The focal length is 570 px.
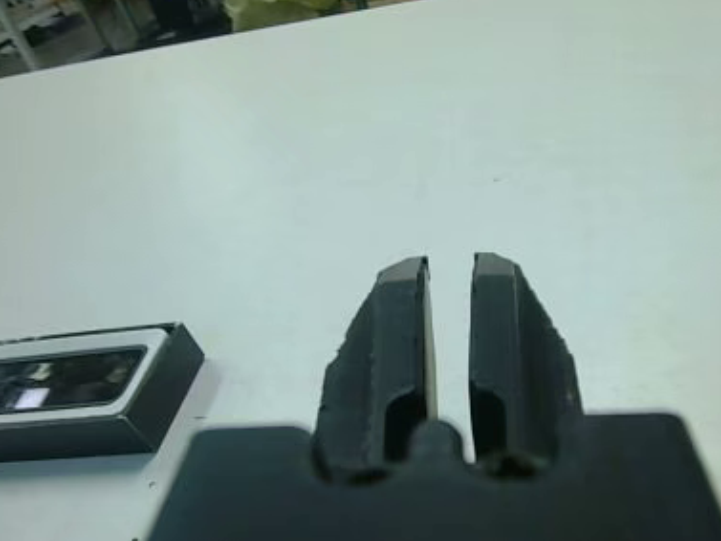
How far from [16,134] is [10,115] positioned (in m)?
0.079

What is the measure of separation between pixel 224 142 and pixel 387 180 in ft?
0.555

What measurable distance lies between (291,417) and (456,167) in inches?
7.16

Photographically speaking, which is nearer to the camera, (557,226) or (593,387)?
(593,387)

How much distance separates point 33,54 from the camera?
3.925 meters

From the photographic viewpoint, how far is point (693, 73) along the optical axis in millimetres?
342

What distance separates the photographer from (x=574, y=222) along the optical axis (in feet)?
0.848

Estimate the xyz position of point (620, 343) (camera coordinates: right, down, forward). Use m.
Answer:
(0.095, 0.027, 0.196)

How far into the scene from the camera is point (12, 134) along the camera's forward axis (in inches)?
24.18

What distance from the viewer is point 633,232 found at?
0.790ft

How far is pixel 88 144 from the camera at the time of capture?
1.753 feet

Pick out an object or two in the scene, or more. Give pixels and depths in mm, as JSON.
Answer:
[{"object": "box", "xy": [50, 398], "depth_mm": 234}]

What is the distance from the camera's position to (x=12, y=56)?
13.851ft

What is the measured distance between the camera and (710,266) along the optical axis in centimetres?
21.1

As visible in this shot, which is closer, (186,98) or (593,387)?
(593,387)

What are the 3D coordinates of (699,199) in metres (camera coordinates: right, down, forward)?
(0.157, -0.034, 0.245)

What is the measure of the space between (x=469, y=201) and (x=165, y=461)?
0.185m

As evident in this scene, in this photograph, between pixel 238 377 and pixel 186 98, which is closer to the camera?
pixel 238 377
